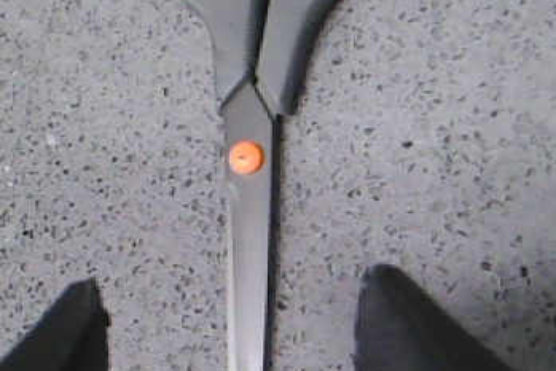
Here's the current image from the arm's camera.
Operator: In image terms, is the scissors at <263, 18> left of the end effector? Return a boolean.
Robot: false
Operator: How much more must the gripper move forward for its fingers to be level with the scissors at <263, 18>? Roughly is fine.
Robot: 0.14 m
